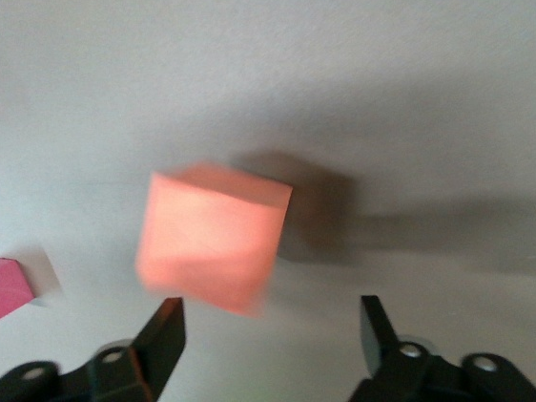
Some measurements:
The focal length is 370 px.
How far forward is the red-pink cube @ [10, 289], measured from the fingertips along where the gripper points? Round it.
17 centimetres

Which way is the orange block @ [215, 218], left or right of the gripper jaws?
left

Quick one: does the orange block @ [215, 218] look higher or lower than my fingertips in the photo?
higher

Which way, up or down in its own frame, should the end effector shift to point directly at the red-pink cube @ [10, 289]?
down

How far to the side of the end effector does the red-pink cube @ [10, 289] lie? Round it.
left 25 centimetres

